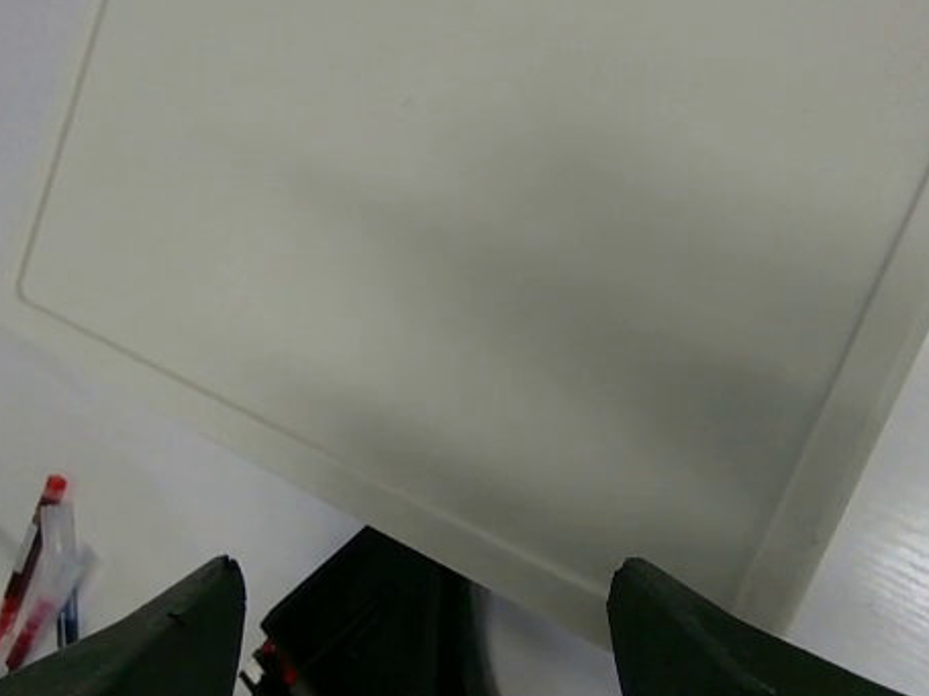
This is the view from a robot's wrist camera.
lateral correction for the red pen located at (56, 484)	left
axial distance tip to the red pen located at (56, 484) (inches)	8.0
